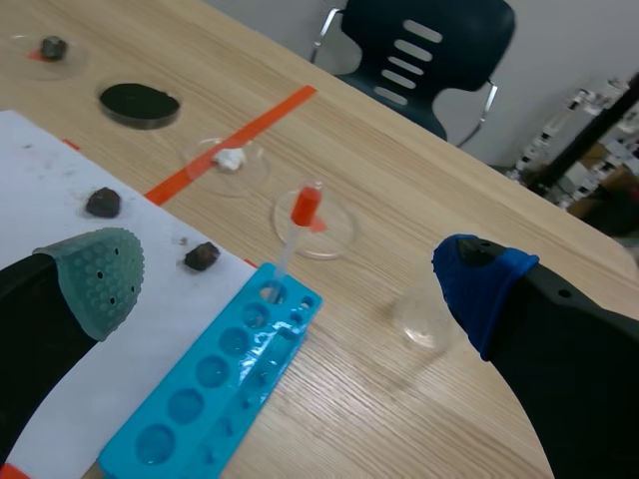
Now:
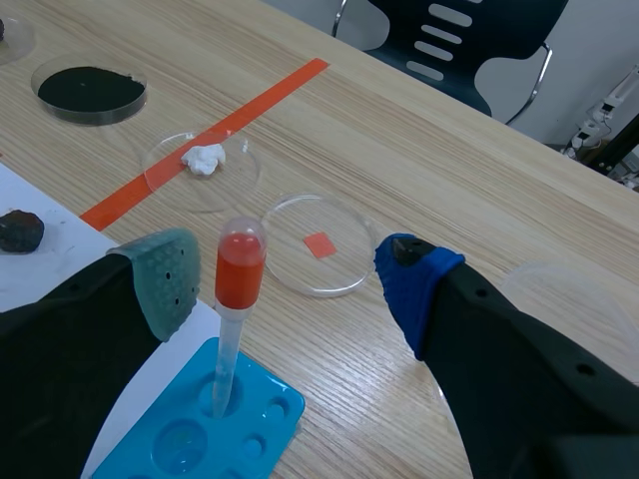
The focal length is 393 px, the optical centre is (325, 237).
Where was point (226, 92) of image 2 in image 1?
[240, 109]
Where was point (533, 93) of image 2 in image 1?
[481, 120]
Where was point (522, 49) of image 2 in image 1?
[472, 83]
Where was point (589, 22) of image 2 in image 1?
[529, 63]
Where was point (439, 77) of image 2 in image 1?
[403, 102]
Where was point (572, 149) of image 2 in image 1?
[516, 171]
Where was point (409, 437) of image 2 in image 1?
[379, 348]
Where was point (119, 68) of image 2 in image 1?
[158, 86]
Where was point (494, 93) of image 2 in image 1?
[450, 118]
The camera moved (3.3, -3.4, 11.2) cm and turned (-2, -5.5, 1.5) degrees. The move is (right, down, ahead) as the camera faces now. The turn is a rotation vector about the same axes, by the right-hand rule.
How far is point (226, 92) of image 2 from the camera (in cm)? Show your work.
In image 1: (240, 109)
Lens distortion: small
With the camera's turn undone = (240, 109) rotated by (2, 5.5, -1.5) degrees = (275, 98)
Shift in x = 275 - 226 = 49 px
Pixels from centre = 275 - 325 = -50 px
Depth = (focal length × move right - pixels from centre × move ahead) / shift = (393 × 3.3 - (-50) × 11.2) / 49 = (1296.9 - (-560)) / 49 = 1856.9 / 49 = 37.9 cm
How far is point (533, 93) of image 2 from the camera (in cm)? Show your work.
In image 1: (481, 120)
Lens distortion: small
With the camera's turn undone = (481, 120) rotated by (2, 5.5, -1.5) degrees = (525, 94)
Shift in x = 525 - 533 = -8 px, too small to triangulate
Depth by eye ≈ 90.8 cm
